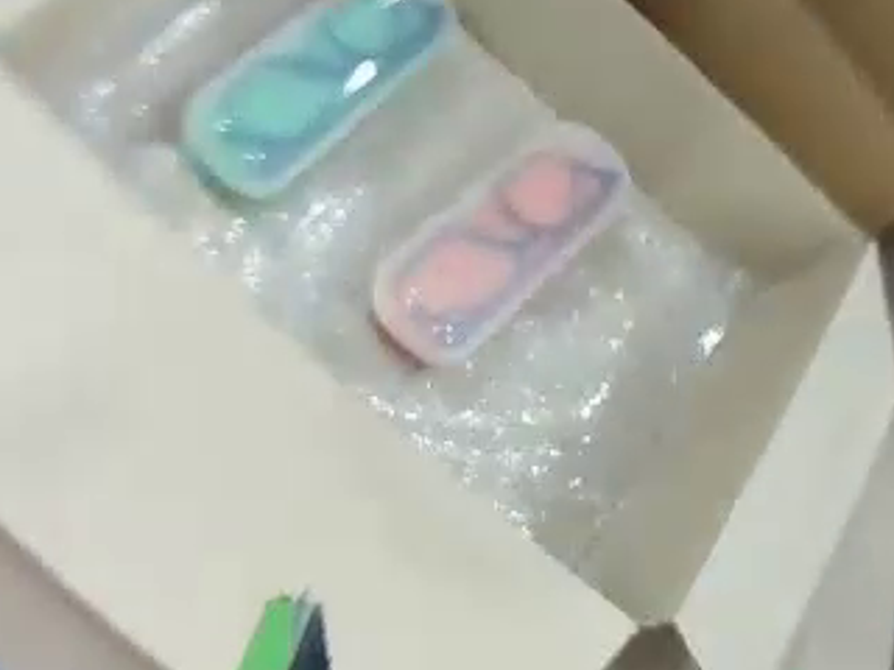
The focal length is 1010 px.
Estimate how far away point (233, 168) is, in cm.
45.6
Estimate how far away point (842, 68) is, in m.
0.555
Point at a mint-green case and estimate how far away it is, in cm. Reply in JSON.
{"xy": [319, 79], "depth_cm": 48.1}
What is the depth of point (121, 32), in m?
0.439
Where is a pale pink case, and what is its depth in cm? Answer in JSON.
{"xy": [504, 241], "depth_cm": 53.3}
